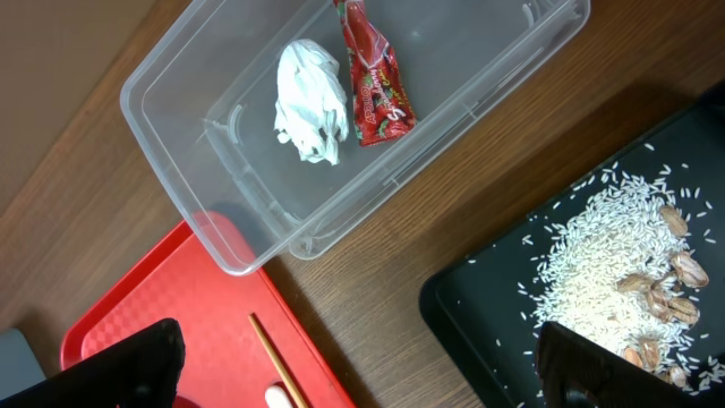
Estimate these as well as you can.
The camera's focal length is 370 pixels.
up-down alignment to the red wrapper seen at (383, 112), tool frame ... up: 1.3 cm
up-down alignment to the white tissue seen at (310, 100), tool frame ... up: 2.0 cm
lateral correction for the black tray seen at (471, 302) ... right
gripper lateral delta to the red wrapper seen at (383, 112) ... right: 1.9 cm
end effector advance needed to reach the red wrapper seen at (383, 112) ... 23.6 cm
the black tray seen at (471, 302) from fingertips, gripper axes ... right: 9.3 cm, down: 13.1 cm, forward: 17.3 cm
